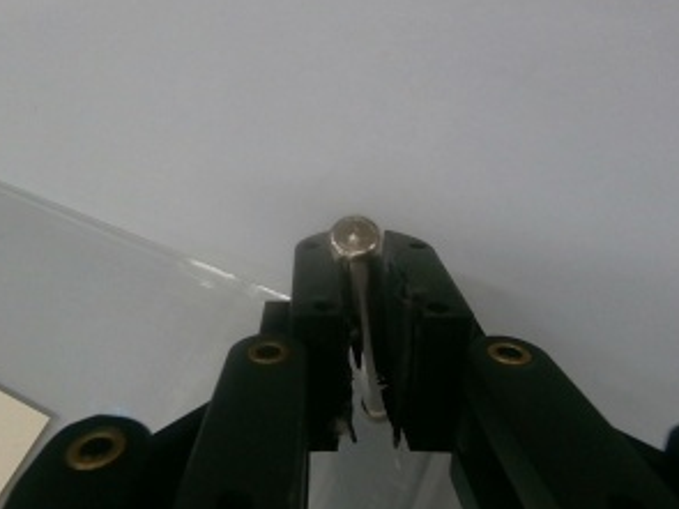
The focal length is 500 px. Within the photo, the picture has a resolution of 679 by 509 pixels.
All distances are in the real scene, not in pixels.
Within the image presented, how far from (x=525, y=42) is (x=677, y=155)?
0.212ft

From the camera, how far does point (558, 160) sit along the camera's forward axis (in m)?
0.148

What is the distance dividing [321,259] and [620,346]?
2.86 inches

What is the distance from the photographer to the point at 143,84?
199 mm

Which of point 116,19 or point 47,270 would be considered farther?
point 116,19

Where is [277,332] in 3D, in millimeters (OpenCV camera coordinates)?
(-10, 13, 82)

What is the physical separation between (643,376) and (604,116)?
0.266ft

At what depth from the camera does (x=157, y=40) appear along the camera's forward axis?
215 millimetres

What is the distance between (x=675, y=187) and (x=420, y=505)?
0.357 ft

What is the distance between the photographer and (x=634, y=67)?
0.164m

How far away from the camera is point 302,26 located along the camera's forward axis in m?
0.204

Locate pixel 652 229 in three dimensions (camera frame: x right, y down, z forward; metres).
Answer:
(0.079, -0.006, 0.132)

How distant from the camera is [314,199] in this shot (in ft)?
0.501

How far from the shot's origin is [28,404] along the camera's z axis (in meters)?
0.128

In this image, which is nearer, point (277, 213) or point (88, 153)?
point (277, 213)

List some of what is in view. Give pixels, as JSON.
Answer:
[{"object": "similar metal rod", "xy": [353, 238]}]

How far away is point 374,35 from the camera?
0.634 feet

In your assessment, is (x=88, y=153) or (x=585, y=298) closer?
(x=585, y=298)
